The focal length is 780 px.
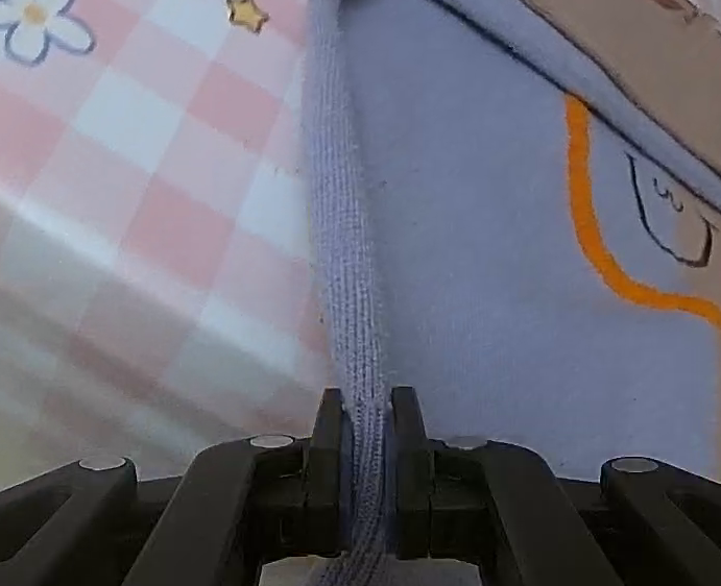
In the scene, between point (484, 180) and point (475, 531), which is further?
point (484, 180)

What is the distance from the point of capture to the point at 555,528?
8.1 centimetres

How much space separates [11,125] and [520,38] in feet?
0.698

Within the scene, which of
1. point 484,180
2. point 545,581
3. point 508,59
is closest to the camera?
point 545,581

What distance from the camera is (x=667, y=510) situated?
8.3 centimetres

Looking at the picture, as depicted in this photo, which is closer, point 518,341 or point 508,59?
point 518,341

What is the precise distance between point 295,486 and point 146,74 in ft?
0.492

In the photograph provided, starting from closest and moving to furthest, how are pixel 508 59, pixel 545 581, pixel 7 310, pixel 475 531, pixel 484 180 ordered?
1. pixel 545 581
2. pixel 475 531
3. pixel 7 310
4. pixel 484 180
5. pixel 508 59

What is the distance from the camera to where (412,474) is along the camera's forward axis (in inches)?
4.23

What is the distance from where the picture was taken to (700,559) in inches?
2.82

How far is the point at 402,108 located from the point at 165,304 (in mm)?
108

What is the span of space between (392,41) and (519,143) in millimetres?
60

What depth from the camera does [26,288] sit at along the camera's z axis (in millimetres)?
187

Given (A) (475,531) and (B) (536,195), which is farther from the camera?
(B) (536,195)

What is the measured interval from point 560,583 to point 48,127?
169mm

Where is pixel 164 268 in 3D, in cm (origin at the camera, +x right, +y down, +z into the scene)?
(-4.9, -0.6, 19.1)

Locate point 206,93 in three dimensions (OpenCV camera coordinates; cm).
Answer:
(-4.6, -5.9, 22.4)

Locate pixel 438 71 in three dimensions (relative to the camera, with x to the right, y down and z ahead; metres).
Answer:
(0.028, -0.080, 0.275)

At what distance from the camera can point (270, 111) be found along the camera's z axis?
0.771ft

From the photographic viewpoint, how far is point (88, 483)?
0.090 m

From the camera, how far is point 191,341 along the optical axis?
19.2 cm

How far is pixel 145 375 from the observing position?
0.657 ft

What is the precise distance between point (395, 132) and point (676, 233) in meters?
0.153
